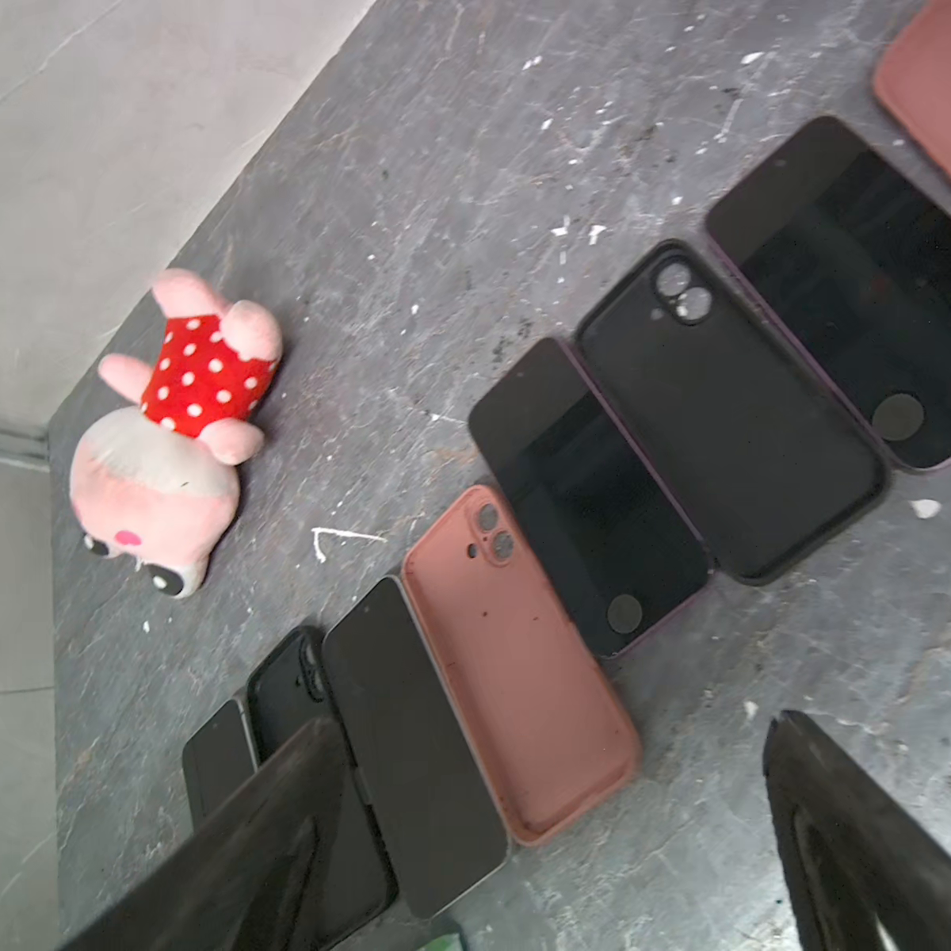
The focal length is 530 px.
When the pink phone case located at (547, 721) is moved to the black phone case located at (769, 464), does it go right or left in the photo? Answer: right
Compared with the pink phone case located at (547, 721), is the black phone case located at (769, 464) down or up in the picture? Answer: up
